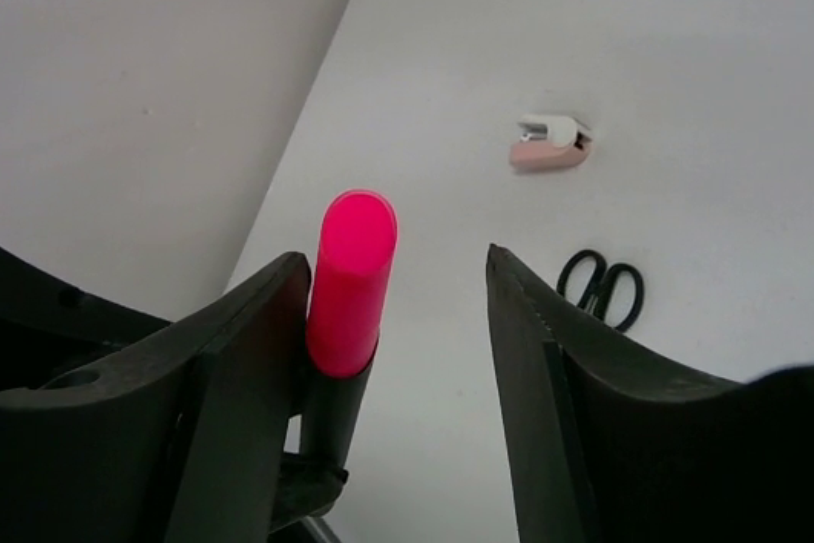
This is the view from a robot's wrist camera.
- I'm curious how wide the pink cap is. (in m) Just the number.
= 0.014
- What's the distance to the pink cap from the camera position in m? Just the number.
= 0.124
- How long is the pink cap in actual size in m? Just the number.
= 0.041
